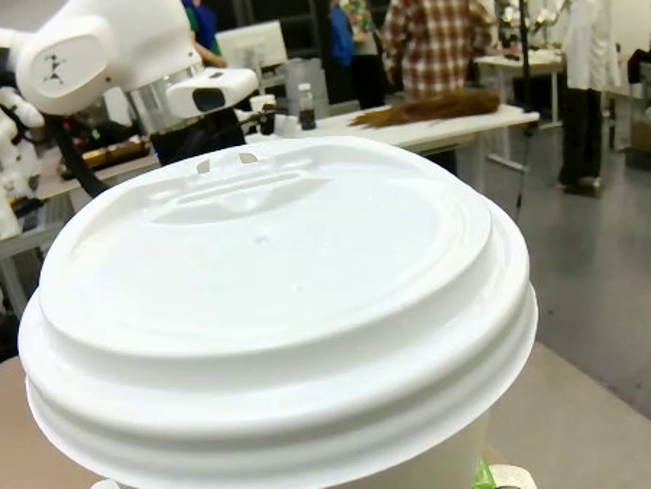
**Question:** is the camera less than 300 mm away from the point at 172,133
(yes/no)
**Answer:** No.

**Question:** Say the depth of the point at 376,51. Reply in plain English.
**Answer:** The camera is 4419 mm from the point at 376,51.

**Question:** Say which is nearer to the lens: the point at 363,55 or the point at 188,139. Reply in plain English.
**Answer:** The point at 188,139 is nearer the lens.

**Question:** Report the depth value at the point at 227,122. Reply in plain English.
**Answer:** Depth: 523 mm.

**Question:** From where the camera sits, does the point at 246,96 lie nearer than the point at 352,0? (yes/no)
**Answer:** Yes.

